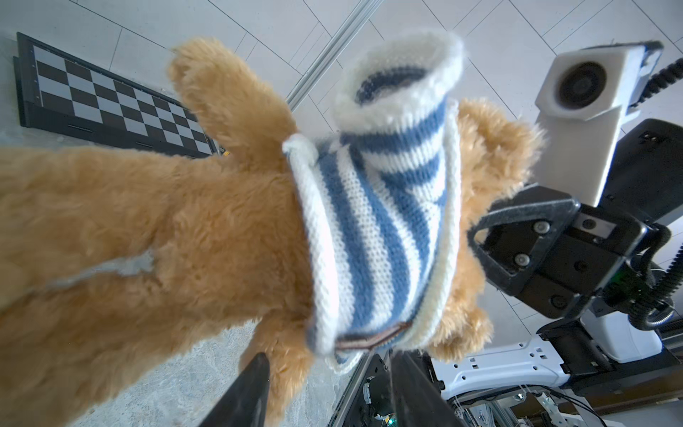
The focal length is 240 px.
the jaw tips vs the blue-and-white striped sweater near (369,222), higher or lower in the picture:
Lower.
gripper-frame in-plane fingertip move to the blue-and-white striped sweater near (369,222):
1.4 cm right, 5.4 cm up.
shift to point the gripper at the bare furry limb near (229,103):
4.1 cm left, 8.7 cm up.
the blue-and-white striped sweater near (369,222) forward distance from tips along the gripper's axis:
0.8 cm.
